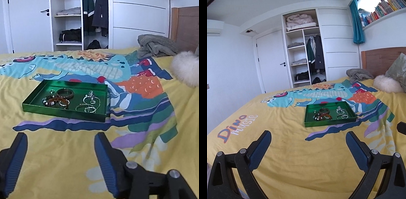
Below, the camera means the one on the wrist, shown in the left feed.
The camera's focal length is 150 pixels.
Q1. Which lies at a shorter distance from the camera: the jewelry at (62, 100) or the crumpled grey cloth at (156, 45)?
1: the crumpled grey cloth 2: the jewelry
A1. 2

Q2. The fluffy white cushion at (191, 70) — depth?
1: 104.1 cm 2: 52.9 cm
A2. 2

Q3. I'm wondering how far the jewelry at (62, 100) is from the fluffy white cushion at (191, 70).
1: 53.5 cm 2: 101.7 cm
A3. 1

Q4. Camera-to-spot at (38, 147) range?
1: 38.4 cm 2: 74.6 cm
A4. 1

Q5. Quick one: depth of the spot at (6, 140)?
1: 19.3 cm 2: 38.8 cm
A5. 2

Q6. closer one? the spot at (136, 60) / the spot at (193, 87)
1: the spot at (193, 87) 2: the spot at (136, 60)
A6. 1

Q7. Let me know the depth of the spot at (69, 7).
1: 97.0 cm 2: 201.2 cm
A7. 2

